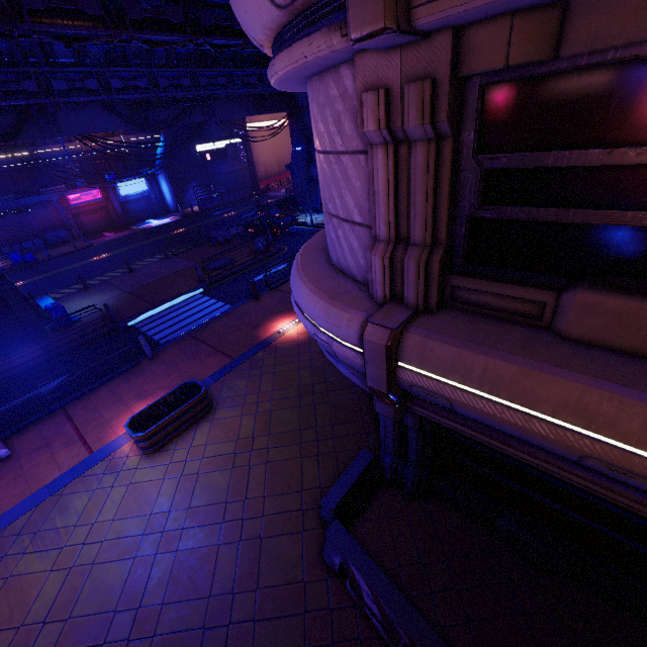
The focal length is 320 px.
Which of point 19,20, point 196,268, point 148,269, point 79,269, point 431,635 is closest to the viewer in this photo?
point 431,635

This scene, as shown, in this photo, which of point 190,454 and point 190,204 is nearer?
point 190,454

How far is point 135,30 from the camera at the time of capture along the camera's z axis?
9867mm

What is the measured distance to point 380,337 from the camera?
4227mm

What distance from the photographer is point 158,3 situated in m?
10.1

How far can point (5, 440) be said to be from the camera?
33.4 ft

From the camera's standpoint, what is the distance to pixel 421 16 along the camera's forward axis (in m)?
2.70

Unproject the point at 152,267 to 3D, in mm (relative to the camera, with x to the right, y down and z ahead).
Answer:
(-12249, -4011, 23125)

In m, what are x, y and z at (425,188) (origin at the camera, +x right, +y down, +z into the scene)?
(1.19, -1.58, 3.80)

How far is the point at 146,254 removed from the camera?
2697cm

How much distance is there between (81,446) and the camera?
376 inches

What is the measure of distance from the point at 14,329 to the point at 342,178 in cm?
1822

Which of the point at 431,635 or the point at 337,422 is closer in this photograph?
the point at 431,635

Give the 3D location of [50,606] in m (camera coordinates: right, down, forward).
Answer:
(-5.23, 5.41, 6.19)

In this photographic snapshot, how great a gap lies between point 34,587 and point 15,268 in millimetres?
31452

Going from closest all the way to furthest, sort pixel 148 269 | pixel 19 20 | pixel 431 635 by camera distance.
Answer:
pixel 431 635
pixel 19 20
pixel 148 269

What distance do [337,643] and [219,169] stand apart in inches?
1770

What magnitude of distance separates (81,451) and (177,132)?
41246mm

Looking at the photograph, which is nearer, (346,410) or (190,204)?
(346,410)

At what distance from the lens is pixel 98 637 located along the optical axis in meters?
5.69

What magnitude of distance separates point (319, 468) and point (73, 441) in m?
7.69

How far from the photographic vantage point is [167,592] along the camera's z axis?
6.12 meters

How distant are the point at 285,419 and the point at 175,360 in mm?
5922
